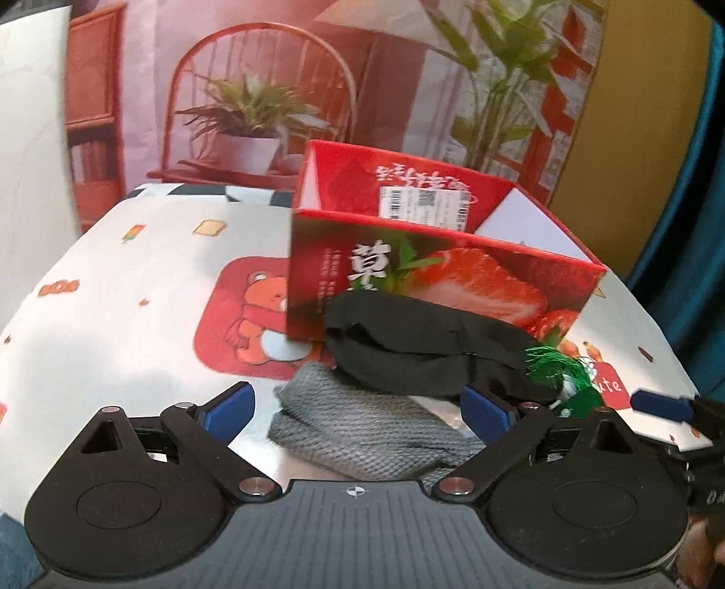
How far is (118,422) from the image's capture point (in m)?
0.075

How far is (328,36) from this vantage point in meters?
0.495

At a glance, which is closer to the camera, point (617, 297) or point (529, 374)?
point (529, 374)

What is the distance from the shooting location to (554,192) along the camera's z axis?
0.704m

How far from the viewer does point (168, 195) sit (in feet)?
1.643

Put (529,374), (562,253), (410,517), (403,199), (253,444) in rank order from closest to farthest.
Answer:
(410,517) < (253,444) < (529,374) < (562,253) < (403,199)

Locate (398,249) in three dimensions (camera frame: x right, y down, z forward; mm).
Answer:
(31, -41, 249)

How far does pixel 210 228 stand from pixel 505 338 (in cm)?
39.4

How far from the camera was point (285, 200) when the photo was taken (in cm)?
54.1

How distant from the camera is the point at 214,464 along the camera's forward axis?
6.5cm

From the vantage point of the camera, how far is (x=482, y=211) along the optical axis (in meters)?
0.464

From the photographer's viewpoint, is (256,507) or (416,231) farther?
(416,231)

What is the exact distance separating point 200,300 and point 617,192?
874 millimetres

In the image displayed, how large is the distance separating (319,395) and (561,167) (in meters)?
0.785

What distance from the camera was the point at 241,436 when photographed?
0.223m

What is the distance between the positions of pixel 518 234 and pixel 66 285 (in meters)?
0.574

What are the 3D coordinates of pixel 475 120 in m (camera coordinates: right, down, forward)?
(0.251, -0.390, 0.609)

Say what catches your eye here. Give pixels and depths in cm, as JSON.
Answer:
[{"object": "red strawberry box", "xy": [435, 290], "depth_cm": 27.5}, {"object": "black soft cloth", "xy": [422, 358], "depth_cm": 22.8}, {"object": "table", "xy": [136, 317], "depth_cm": 28.4}, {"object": "printed backdrop", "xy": [272, 91], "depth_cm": 56.2}, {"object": "grey knitted cloth", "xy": [363, 435], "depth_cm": 20.0}]
